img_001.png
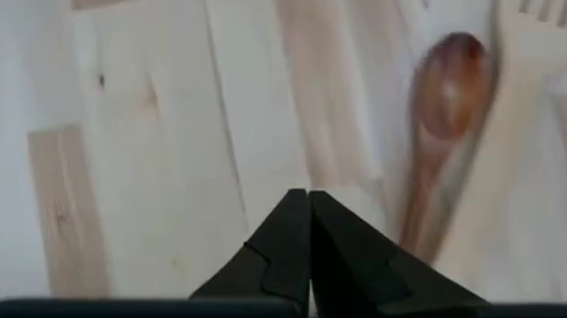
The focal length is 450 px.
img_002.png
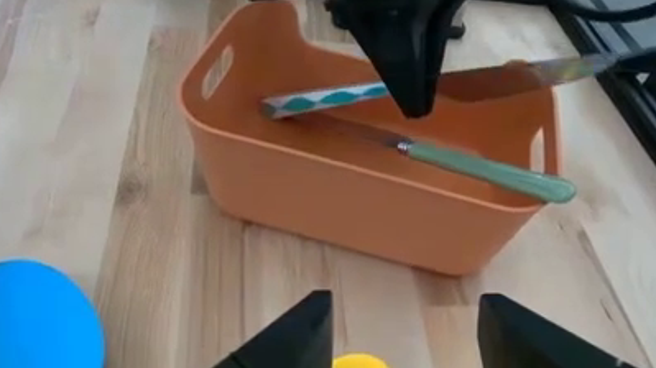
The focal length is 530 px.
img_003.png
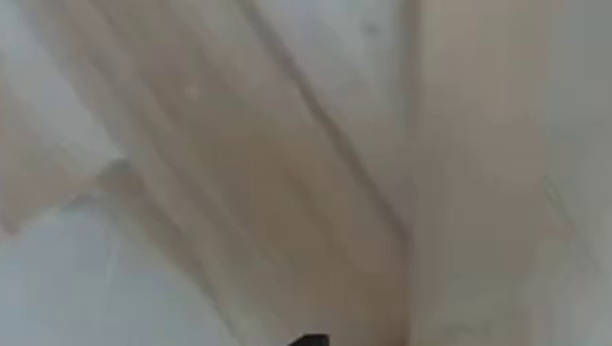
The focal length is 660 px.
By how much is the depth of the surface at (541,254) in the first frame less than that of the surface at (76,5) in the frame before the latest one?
187 millimetres
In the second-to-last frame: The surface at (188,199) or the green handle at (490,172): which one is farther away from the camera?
The surface at (188,199)
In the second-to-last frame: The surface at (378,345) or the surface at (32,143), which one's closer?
The surface at (378,345)
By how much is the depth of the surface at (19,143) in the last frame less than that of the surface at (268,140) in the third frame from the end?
155 millimetres
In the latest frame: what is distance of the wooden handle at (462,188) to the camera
121 millimetres
